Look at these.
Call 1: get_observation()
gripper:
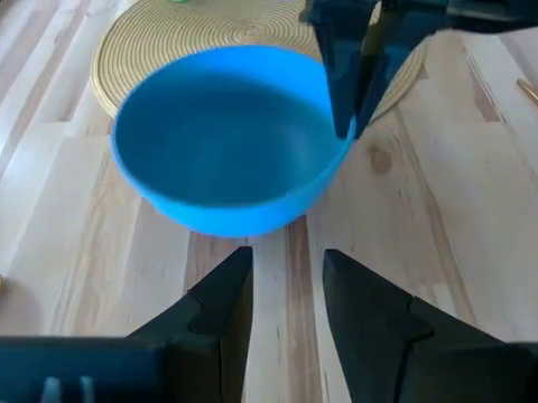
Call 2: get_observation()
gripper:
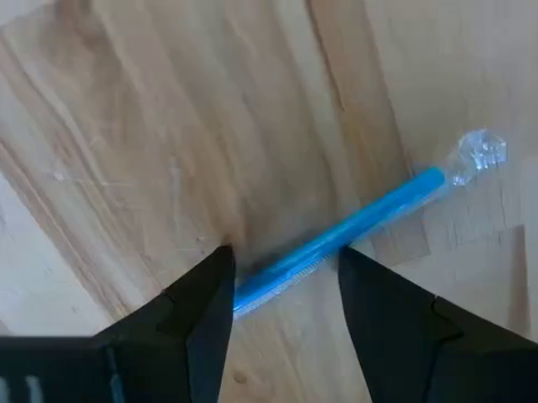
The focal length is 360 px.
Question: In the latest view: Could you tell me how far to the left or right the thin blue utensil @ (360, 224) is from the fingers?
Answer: Right 0.02m.

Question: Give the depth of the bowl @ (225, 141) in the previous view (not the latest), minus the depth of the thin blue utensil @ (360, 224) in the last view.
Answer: 0.18m.

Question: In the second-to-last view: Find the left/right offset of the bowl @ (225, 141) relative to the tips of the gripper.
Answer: Left 0.04m.

